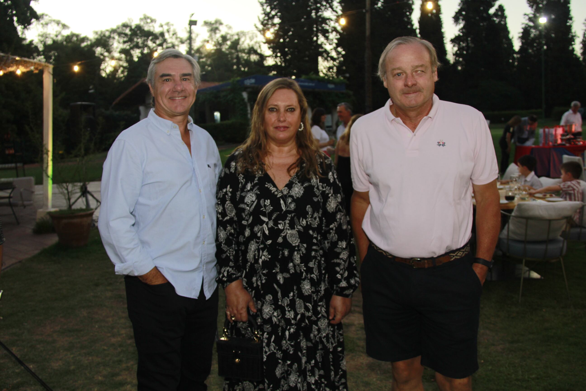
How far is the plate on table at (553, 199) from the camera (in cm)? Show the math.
Edge pixels: (545, 199), (563, 199)
Physical size ≈ 21.5 cm
Size in the image = 563 - 545 = 18 px
Focal length ≈ 450 px
Depth = focal length * physical size / size in the image = 450 * 21.5 / 18 = 537.5 cm
